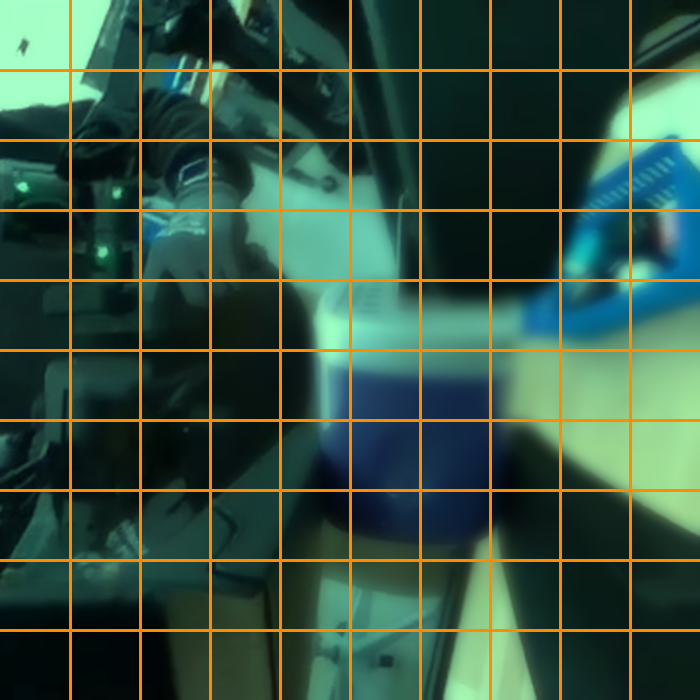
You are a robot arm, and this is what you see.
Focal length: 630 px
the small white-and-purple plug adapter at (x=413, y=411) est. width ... 2.6 cm.
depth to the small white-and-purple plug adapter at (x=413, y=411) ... 8.4 cm.
